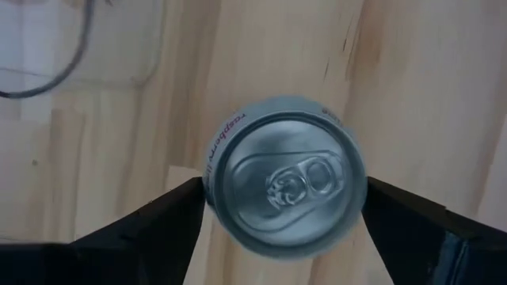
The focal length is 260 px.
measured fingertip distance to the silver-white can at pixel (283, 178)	21 mm
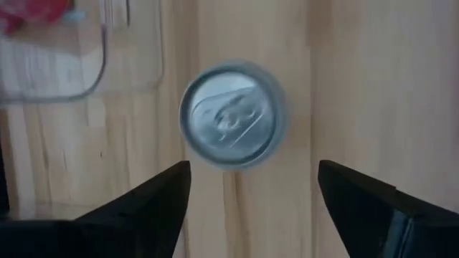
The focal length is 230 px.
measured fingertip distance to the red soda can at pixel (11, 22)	331 mm
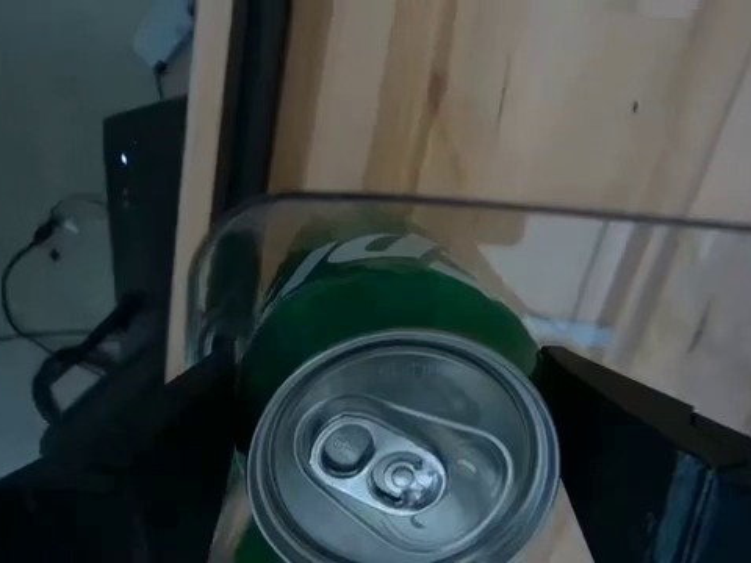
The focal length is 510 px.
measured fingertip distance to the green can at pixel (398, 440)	26 mm
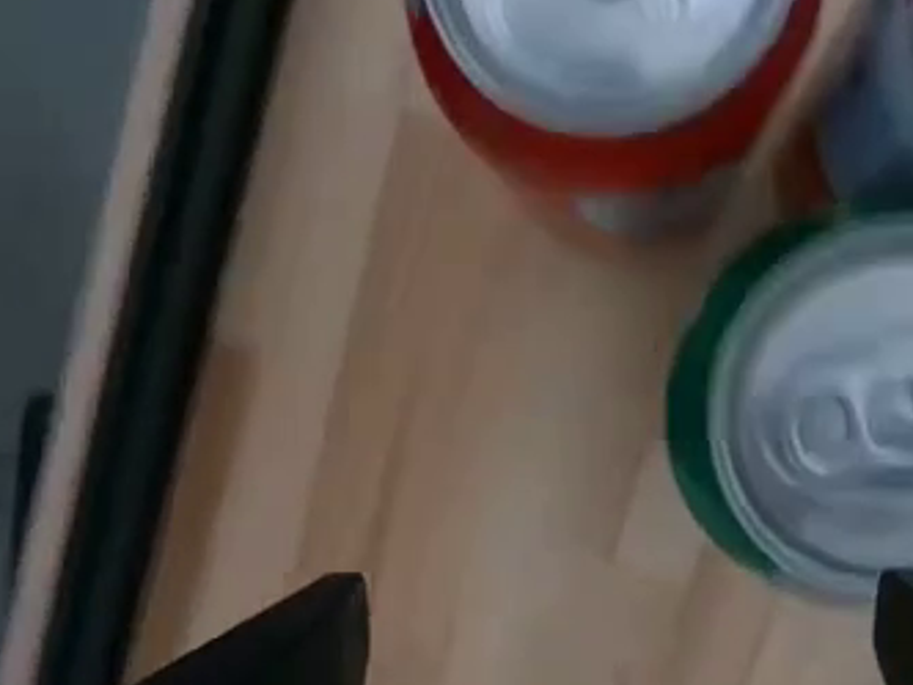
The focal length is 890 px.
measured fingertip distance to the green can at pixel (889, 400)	49 mm
